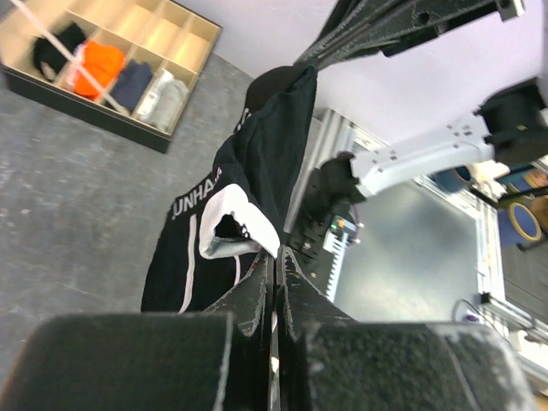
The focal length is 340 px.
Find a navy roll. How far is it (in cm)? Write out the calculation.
Position in the image: (133, 84)
Edges: (119, 77), (144, 91)
Size in pixels = √((144 - 119)² + (91 - 77)²) = 29 px
Real size ≈ 4.4 cm
Depth = focal length × real size / size in pixels = 340 × 4.4 / 29 = 51.6 cm
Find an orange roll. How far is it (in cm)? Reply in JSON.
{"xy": [98, 69], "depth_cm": 52.9}
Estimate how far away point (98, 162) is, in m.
0.524
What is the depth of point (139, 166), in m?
0.551
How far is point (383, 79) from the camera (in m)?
0.748
